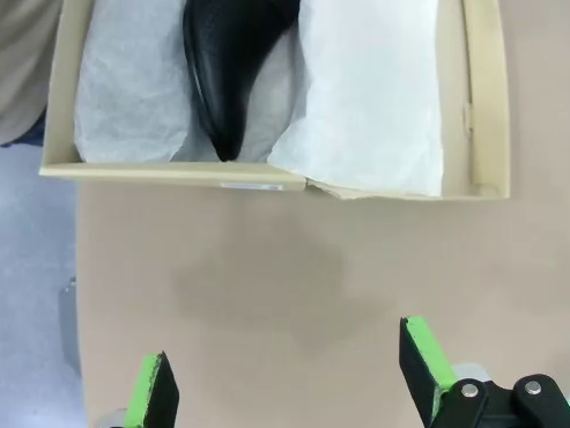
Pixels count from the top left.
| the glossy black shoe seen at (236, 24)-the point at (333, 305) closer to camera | The glossy black shoe seen at (236, 24) |
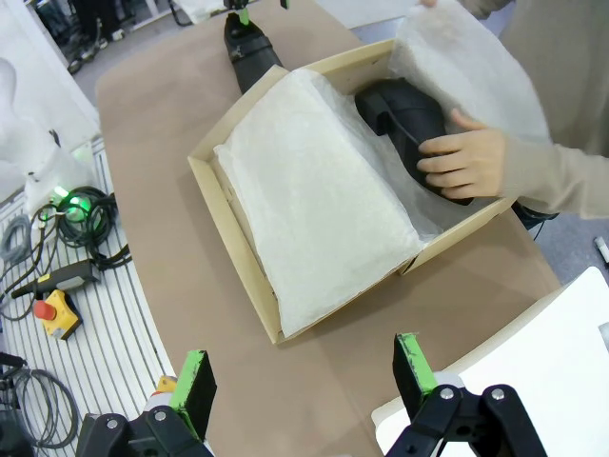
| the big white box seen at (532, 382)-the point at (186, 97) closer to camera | The big white box seen at (532, 382) |
